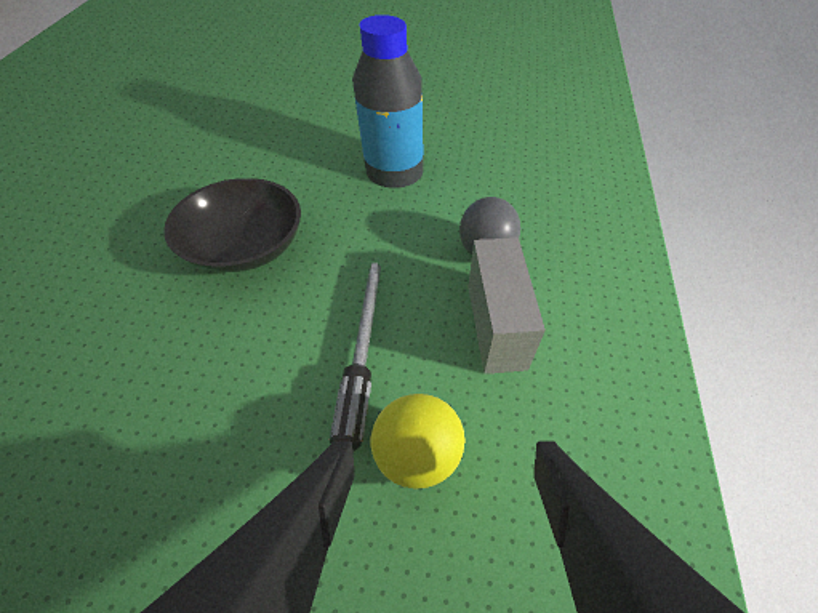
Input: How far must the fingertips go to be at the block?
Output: 3.9 inches
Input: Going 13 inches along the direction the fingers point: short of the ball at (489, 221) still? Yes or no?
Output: no
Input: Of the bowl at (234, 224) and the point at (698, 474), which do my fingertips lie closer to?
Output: the point at (698, 474)
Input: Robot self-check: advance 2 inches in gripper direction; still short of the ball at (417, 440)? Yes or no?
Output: no
